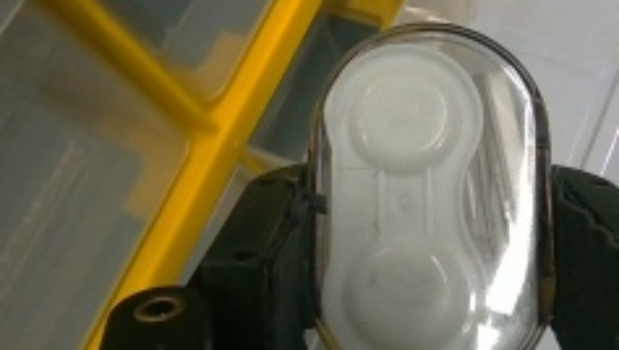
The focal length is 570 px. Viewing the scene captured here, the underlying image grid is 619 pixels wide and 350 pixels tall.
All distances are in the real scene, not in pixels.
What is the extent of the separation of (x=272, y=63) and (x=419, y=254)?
0.313ft

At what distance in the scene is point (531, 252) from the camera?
92 mm

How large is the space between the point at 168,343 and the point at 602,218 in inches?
2.49

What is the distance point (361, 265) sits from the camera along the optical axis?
95mm

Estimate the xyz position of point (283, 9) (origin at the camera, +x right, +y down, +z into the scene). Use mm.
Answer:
(-7, -50, 177)

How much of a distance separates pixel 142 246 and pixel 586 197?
11.1 cm

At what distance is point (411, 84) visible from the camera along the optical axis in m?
0.096

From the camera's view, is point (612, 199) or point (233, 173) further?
point (233, 173)

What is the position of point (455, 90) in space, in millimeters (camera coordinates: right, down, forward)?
(25, -15, 95)

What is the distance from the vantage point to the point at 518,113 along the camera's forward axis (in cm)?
9.4

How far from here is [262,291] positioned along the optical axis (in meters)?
0.076

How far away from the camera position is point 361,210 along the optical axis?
0.097 m

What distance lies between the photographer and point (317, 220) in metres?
0.099

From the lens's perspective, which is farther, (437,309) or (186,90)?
(186,90)

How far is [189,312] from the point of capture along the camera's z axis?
0.073 meters

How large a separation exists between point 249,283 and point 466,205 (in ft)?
0.130

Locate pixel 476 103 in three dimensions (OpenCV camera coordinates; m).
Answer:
(0.029, -0.012, 0.095)

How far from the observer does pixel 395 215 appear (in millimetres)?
95

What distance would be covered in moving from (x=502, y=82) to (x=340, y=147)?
0.030m

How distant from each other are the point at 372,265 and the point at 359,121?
25mm

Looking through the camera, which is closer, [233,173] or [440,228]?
[440,228]
